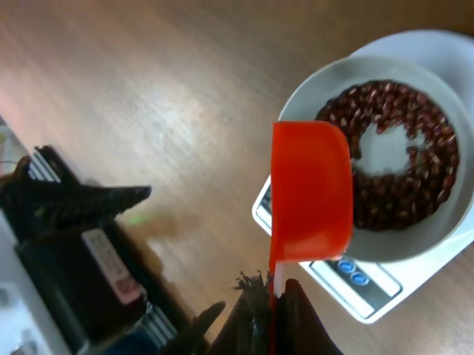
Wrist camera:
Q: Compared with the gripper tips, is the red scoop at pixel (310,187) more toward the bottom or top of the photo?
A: Top.
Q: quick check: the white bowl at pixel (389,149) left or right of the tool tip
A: right
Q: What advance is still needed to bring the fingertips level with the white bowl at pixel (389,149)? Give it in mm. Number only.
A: 132
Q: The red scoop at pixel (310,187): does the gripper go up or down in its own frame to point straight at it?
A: up
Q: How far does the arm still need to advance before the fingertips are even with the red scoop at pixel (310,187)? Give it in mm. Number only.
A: 27
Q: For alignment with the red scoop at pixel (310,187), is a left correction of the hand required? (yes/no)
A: No.
